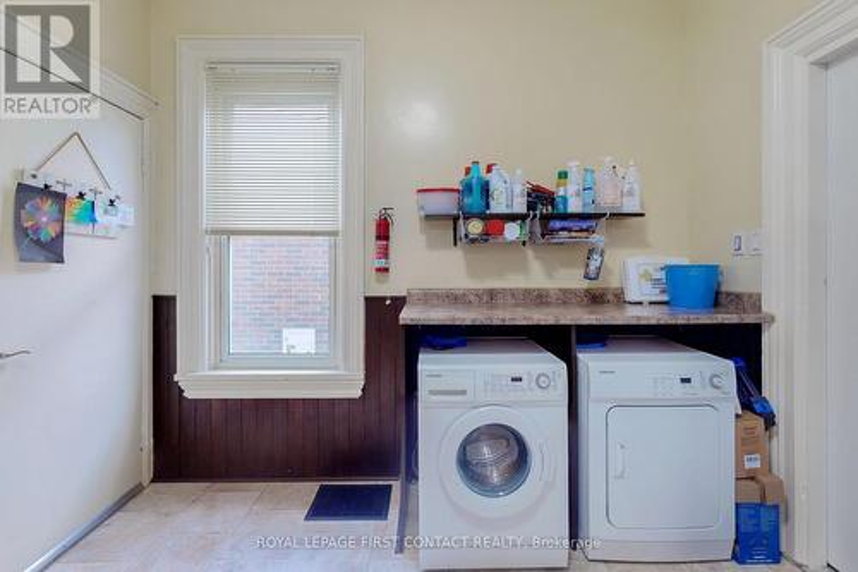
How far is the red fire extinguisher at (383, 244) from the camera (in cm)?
244.9
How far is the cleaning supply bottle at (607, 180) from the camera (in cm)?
235.4
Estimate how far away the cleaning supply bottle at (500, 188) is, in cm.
228.3
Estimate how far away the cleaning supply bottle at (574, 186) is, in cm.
232.0
